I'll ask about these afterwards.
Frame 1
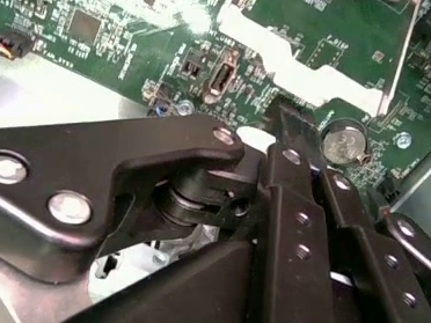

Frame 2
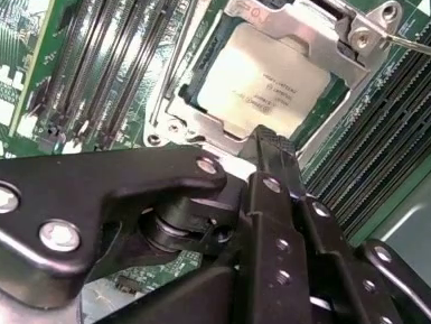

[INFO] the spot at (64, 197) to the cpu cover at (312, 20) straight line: 12 cm
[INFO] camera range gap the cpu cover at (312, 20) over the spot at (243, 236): 7 cm
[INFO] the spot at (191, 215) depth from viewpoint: 11 cm
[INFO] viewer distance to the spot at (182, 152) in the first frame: 10 cm
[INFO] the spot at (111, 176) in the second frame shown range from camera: 9 cm
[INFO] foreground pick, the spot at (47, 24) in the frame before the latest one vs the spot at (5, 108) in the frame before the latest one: the spot at (47, 24) in the frame before the latest one
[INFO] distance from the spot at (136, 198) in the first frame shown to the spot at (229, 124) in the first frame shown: 12 cm
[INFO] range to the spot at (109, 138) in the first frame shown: 9 cm
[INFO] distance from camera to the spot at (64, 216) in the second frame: 8 cm
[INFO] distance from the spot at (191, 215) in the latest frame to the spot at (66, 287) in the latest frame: 5 cm
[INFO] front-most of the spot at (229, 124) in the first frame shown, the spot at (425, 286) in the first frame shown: the spot at (425, 286) in the first frame shown
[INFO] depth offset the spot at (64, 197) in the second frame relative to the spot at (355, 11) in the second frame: -8 cm
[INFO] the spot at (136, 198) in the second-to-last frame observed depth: 10 cm
